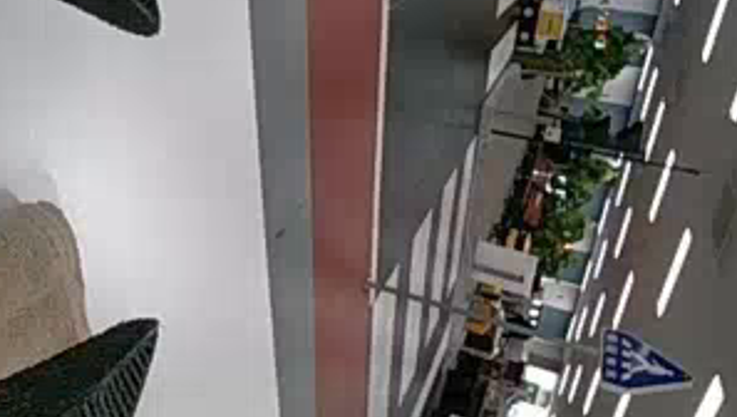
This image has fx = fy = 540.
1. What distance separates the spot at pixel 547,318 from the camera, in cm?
about 1419.3 cm
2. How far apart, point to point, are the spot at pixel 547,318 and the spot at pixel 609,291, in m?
about 3.622 m
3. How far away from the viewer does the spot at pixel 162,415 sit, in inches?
about 18.3 in
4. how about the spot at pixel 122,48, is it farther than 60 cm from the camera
no
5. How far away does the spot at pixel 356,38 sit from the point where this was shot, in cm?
about 263.2 cm
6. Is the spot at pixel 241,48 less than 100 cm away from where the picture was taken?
yes
